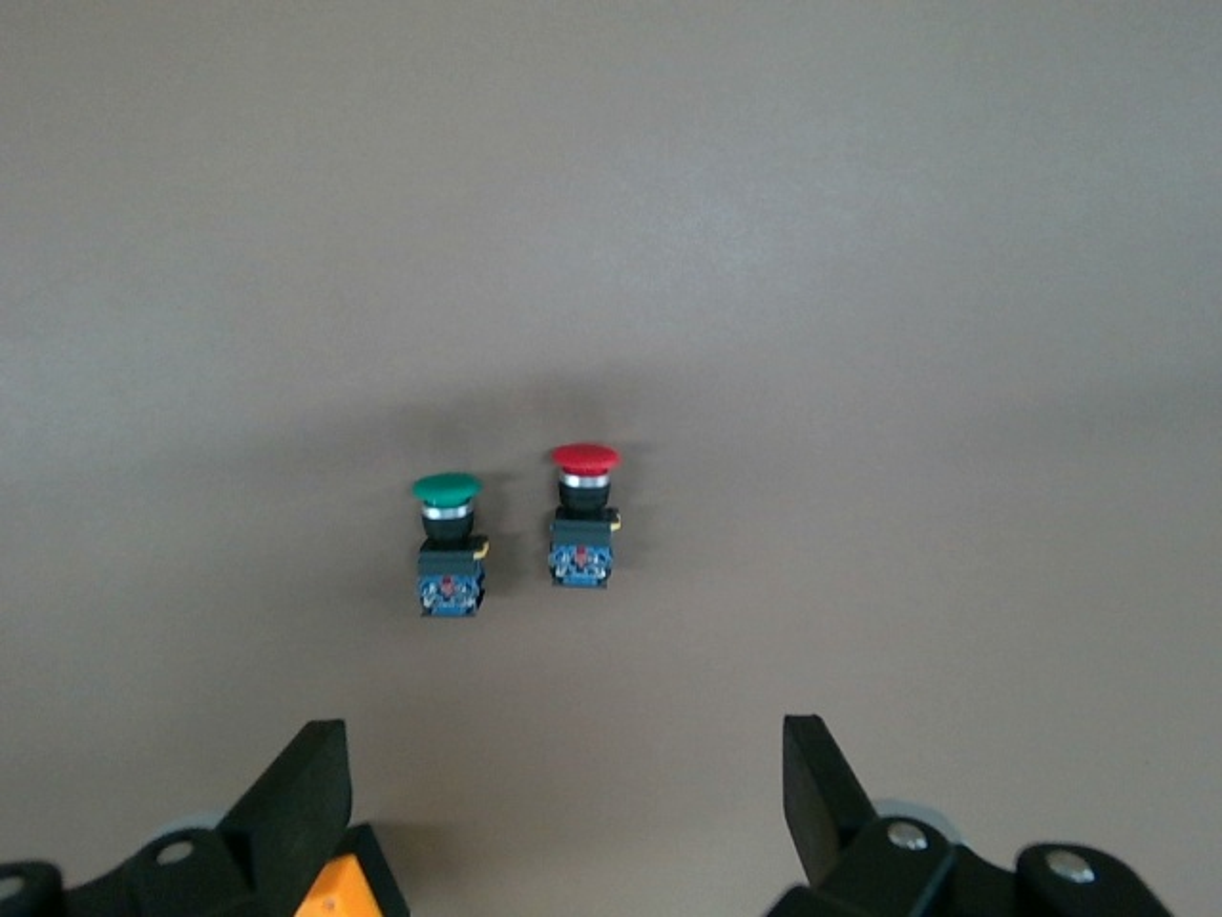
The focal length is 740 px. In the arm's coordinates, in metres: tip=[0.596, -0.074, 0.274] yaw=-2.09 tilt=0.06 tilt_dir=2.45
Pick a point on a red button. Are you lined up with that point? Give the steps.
Red button: at (587, 459)
Spot straight below the gripper: (595, 489)
Gap right in the picture ≈ -0.005 m
Gap up in the picture ≈ 0.017 m
Picture right, in the arm's axes = (cos(yaw), sin(yaw)) = (cos(-2.09), sin(-2.09)) = (-0.496, -0.868)
Picture up, in the arm's axes = (-sin(yaw), cos(yaw)) = (0.868, -0.496)
Move = gap right × picture right + gap up × picture up = -0.005 × (-0.496, -0.868) + 0.017 × (0.868, -0.496) = (0.017, -0.004) m
New position = tip + move = (0.596, -0.074) + (0.017, -0.004) = (0.613, -0.078) m
Distance to move = √(0.017² + (-0.004)²) = 0.017 m
Lined up (within 0.02 m)? 0.017 < 0.02, so yes
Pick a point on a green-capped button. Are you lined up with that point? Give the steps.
Green-capped button: at (447, 491)
Spot straight below the gripper: (595, 489)
Gap right in the picture ≈ -0.083 m
Gap up in the picture ≈ 0.000 m
Picture right, in the arm's axes = (cos(yaw), sin(yaw)) = (cos(-2.09), sin(-2.09)) = (-0.496, -0.868)
Picture up, in the arm's axes = (-sin(yaw), cos(yaw)) = (0.868, -0.496)
Move = gap right × picture right + gap up × picture up = -0.083 × (-0.496, -0.868) + 0.000 × (0.868, -0.496) = (0.041, 0.072) m
New position = tip + move = (0.596, -0.074) + (0.041, 0.072) = (0.637, -0.002) m
Distance to move = √(0.041² + 0.072²) = 0.083 m
Lined up (within 0.02 m)? 0.083 ≥ 0.02, so no
